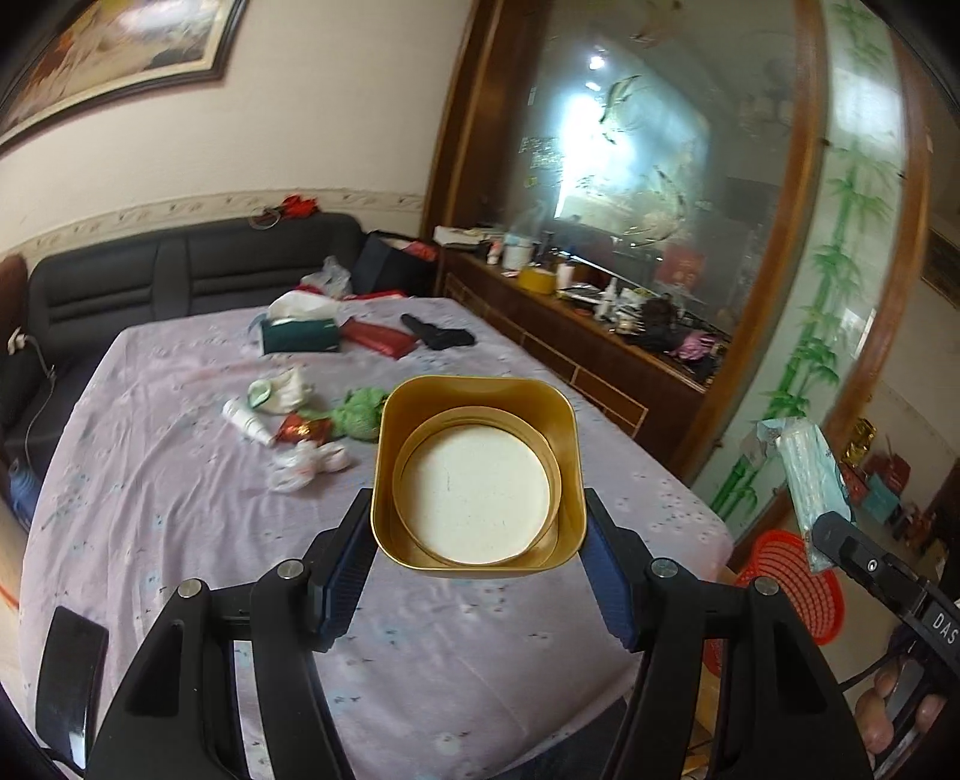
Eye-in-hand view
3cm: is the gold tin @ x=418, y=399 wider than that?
Yep
